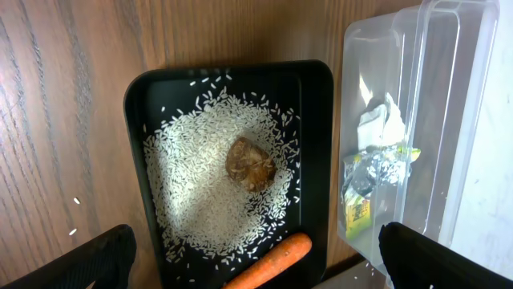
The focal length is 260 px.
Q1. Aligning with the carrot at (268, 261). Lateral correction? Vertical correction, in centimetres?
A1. Right by 1.3 centimetres / down by 18.5 centimetres.

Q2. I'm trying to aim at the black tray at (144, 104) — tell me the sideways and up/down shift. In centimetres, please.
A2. Left by 9.3 centimetres / up by 0.9 centimetres.

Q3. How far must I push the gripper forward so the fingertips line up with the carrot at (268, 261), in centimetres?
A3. Roughly 14.5 centimetres.

